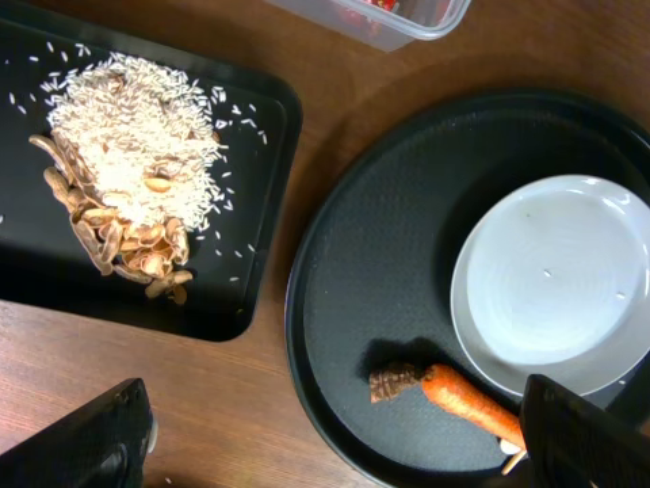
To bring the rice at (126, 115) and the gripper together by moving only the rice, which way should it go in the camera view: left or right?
right
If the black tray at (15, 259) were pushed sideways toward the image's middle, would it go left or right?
right
